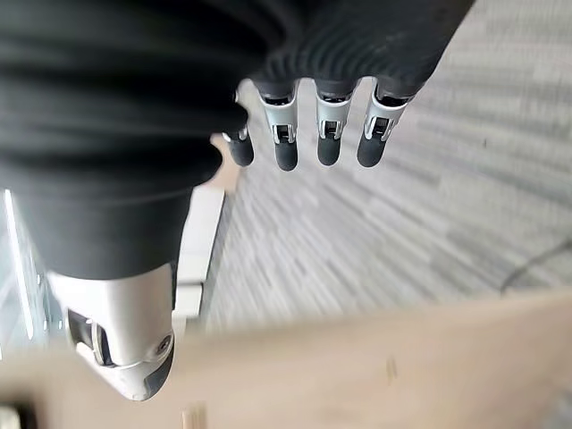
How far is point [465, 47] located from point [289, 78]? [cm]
Approximately 89.4 cm
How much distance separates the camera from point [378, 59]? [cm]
Approximately 8.1 cm
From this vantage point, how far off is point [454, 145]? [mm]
Approximately 728 mm
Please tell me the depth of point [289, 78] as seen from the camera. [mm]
Approximately 84 mm
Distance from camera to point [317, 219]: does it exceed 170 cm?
No
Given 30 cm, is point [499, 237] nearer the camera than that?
No
